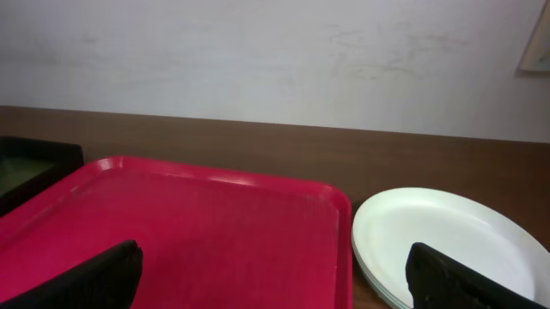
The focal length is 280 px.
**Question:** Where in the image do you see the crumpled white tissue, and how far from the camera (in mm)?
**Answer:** Crumpled white tissue not visible

**Question:** How far does the TCP still need to travel forward to reach the level of the red tray at (198,223) (mm)? Digits only.
**Answer:** 208

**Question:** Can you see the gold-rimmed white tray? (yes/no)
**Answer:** No

